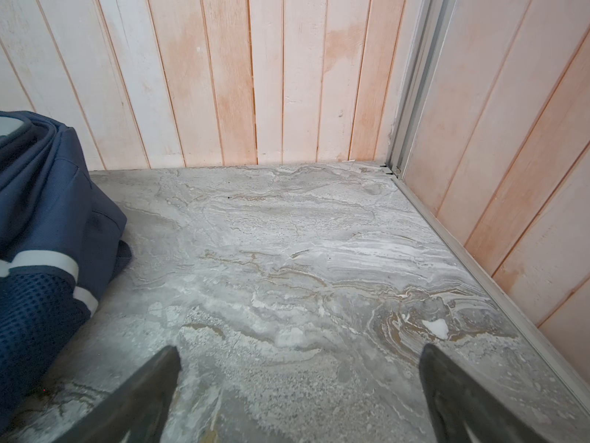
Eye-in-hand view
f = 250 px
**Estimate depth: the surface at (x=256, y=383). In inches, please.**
7.2 inches.

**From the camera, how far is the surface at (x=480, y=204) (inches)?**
13.4 inches.

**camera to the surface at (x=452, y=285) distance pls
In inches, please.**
10.0 inches.

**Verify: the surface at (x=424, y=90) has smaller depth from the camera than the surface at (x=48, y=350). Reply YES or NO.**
NO.

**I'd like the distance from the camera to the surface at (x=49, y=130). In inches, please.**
9.0 inches.

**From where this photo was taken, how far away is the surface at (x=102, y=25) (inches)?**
13.9 inches.

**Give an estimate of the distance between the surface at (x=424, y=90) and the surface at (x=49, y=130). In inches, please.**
19.9 inches.

